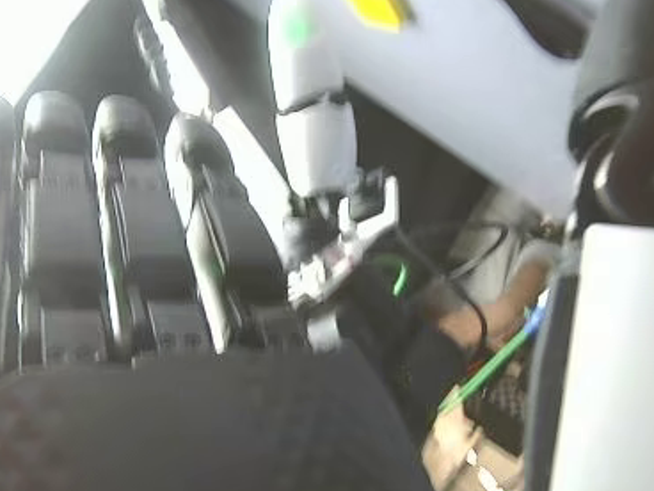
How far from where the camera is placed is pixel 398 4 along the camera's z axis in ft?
1.69

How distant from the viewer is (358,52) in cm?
69.2

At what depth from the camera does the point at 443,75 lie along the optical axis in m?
0.61

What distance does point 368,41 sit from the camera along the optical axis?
0.65m

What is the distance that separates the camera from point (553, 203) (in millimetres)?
745

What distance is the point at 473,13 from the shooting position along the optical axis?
0.47 meters

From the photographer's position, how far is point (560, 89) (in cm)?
48.4

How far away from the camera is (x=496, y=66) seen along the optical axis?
519mm

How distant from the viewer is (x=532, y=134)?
1.947 feet
